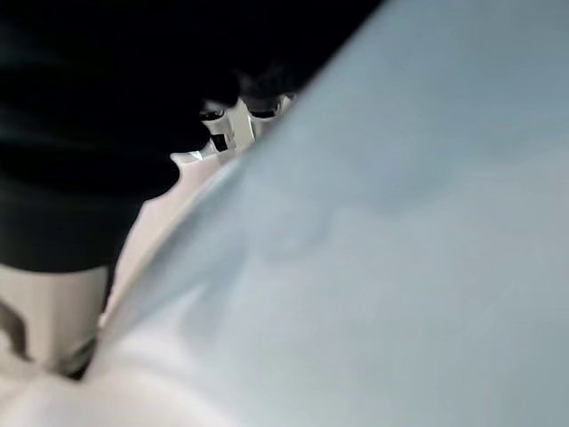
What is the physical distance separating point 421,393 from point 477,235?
1.40 inches

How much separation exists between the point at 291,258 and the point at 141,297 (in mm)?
38

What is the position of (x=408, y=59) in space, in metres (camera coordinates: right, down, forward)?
(0.033, -0.040, 0.067)

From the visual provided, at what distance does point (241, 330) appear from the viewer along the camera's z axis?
0.209 ft

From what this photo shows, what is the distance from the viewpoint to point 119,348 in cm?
6.4

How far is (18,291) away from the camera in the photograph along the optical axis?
0.188ft

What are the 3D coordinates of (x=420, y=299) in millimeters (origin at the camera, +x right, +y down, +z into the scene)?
(32, 16, 61)

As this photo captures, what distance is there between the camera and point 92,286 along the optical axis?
0.210 ft

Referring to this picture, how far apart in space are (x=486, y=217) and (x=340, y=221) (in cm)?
3.1

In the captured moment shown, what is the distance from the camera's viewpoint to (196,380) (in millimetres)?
62

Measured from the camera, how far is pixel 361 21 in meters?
0.073

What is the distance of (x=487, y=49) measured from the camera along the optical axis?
6.5 cm

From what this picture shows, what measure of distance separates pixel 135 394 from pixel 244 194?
5.1cm

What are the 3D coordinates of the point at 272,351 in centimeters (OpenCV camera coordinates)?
(0.0, 2.8, 6.3)

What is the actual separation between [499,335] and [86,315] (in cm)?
8.9

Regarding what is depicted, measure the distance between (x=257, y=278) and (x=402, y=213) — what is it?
0.037m

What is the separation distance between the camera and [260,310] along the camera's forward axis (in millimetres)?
64

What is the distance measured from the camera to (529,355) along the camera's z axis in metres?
0.056
